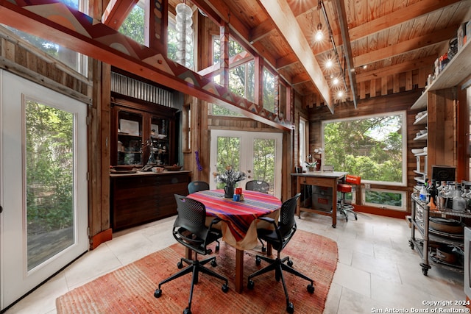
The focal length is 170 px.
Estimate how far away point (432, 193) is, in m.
2.029
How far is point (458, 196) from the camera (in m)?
1.828
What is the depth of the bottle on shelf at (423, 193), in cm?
224.3
